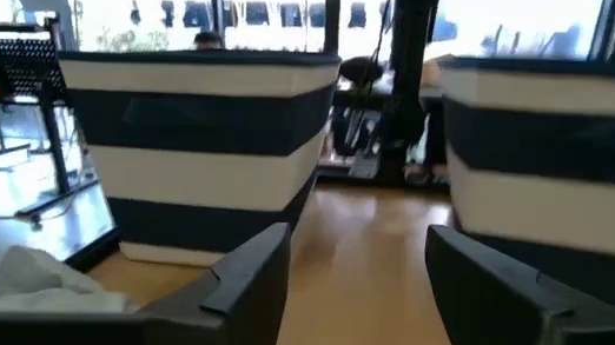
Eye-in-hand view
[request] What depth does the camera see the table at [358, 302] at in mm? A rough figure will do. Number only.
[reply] 427
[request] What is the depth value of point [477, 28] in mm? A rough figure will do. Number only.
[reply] 2676
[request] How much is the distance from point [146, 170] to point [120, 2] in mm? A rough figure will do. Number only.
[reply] 3346
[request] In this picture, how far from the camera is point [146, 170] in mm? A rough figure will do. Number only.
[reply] 438
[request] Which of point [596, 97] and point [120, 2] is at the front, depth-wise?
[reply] point [596, 97]
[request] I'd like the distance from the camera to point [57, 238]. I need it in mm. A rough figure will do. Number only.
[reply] 2243
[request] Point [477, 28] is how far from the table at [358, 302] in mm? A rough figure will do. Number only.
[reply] 2780
